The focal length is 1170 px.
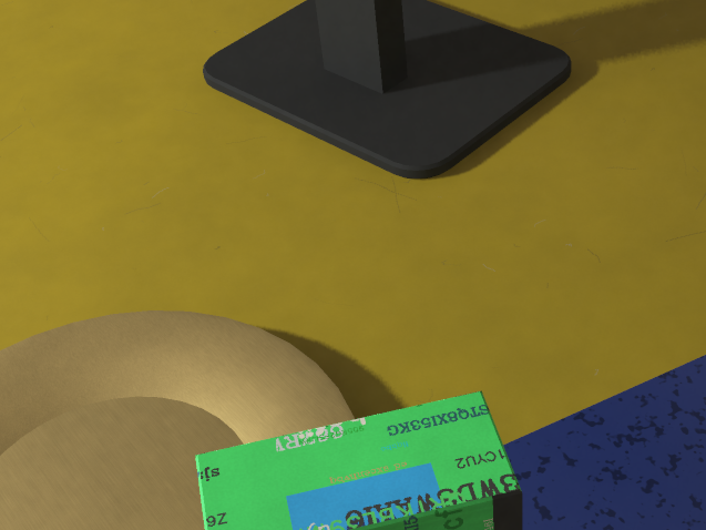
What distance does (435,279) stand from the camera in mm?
646

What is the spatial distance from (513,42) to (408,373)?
311 mm

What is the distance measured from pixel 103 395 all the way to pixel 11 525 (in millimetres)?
83

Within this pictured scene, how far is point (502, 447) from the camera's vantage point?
328mm

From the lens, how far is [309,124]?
758mm

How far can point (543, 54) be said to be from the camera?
0.793m

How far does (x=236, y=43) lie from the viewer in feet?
2.769

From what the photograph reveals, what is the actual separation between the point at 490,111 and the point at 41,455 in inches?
13.92

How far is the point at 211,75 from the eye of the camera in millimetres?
814

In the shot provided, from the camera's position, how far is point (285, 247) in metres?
0.680

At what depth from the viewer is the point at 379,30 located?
746 millimetres

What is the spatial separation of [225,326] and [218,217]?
0.114m

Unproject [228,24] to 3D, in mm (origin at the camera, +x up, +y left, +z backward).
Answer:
(182, 94, -887)

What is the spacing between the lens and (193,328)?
615 mm

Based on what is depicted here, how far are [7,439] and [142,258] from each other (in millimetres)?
146

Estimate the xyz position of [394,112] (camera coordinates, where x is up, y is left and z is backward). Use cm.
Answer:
(9.9, -2.7, -75.8)

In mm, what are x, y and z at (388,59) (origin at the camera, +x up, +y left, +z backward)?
(135, -23, -765)

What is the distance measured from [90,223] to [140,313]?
4.47 inches
